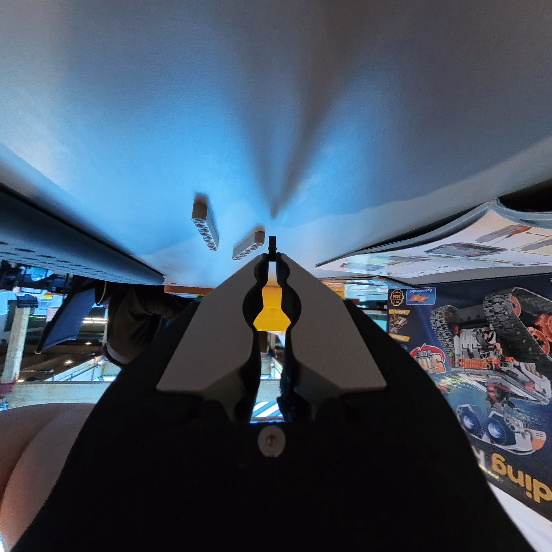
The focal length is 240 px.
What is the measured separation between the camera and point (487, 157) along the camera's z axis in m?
0.07

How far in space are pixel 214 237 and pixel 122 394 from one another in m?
0.11

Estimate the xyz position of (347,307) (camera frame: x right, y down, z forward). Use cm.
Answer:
(2.8, 1.2, 9.2)

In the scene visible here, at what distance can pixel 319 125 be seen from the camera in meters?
0.07

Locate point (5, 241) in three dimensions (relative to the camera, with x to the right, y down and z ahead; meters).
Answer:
(-0.155, -0.020, 0.135)

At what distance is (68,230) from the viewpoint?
0.534 feet

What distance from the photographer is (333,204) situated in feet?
0.38

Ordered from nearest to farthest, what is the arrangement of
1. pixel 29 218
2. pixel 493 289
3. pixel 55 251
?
pixel 29 218 → pixel 55 251 → pixel 493 289

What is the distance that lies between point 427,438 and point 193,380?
60 millimetres

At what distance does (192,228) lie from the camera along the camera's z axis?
6.46 inches

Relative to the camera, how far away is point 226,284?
0.11m

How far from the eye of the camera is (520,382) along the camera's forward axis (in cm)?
23.9

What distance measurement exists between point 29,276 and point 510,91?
186.57 inches

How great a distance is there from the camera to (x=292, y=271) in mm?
115

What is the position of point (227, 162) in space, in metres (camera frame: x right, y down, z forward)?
(-0.017, -0.041, 0.086)

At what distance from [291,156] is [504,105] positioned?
0.06m

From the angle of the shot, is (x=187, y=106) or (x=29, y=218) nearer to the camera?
(x=187, y=106)

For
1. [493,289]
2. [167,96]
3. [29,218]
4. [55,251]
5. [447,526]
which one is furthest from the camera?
[493,289]

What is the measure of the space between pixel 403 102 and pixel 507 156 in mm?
45

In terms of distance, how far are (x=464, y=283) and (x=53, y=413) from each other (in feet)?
1.71

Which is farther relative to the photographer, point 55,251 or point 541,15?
point 55,251

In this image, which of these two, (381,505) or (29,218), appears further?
(29,218)

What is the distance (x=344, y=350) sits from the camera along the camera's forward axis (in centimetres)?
7.5
